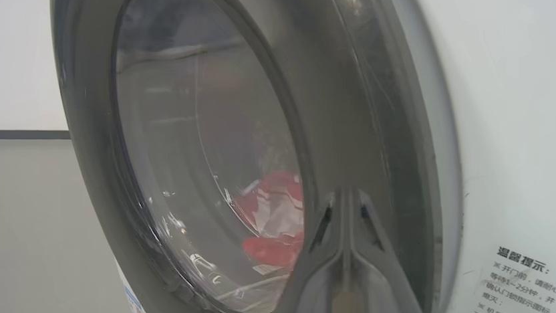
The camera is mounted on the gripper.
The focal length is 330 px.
Compared with point <35, 257>, is point <27, 67> farther from the camera? Yes
I need to know: is point <373, 141> over 8.6 cm from the camera? Yes
How far from the camera would you say point <494, 26> is? Close to 9.8 cm.
what is distance of point <526, 284> to the camera Point <526, 284> sits about 11.3 cm away.
What distance separates point <6, 58> from the camera? 138.8 cm.
Please report the distance between the lens and point <482, 167>. The camera is 11.3 cm from point <482, 167>.
